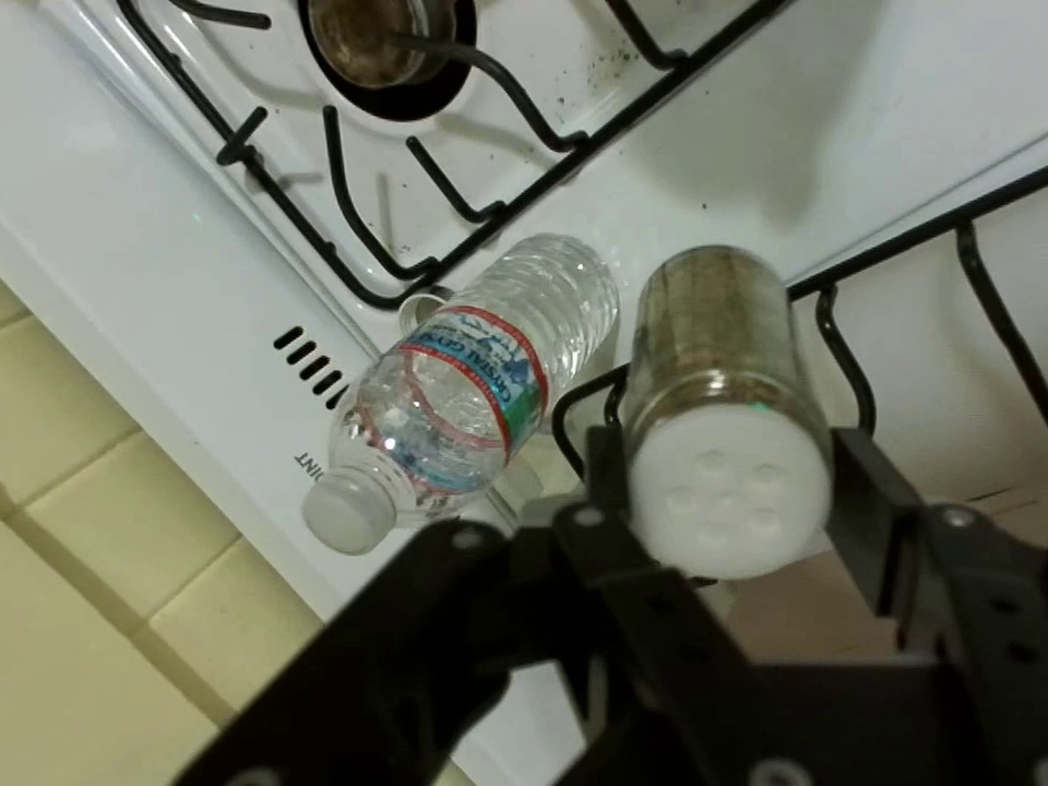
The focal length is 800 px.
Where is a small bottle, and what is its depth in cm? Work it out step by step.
Position in the image: (727, 443)
Edges: (622, 421), (817, 404)
Size in pixels = √((817 − 622)² + (421 − 404)²) = 196 px
True size ≈ 3.7 cm
Depth = focal length × true size ÷ size in pixels = 800 × 3.7 ÷ 196 = 15.1 cm
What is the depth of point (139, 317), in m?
0.415
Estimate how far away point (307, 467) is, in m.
0.442
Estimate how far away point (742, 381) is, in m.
0.149
